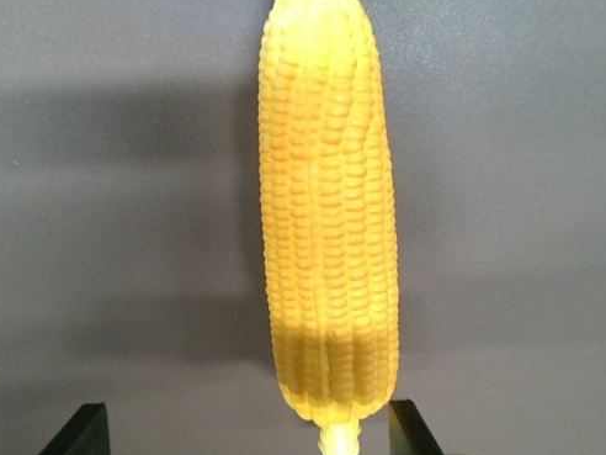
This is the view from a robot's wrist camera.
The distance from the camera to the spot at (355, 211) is 16.0cm.
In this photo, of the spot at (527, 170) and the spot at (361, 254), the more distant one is the spot at (527, 170).
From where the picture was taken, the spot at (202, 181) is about 19.8cm away.
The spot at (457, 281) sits 21.3cm from the camera.
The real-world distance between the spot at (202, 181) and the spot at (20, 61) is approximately 8.5cm.
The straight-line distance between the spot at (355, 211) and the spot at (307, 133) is 3.0cm.
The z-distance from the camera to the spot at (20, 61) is 18.2cm.
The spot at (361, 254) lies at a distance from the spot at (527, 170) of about 8.6cm.
